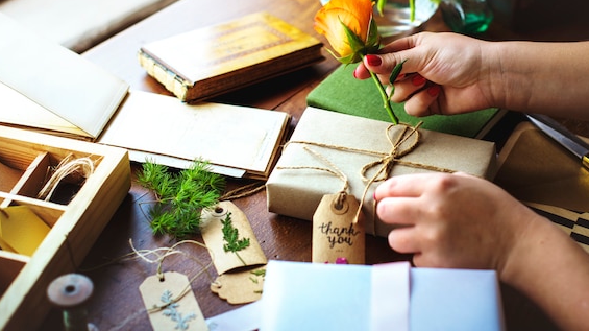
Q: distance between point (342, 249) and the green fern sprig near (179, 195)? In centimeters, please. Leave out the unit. 14.8
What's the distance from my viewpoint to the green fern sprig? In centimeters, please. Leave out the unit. 91.6
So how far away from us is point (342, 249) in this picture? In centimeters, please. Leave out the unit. 87.0
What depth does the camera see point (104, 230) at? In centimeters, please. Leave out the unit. 90.4
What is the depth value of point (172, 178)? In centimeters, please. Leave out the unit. 95.7
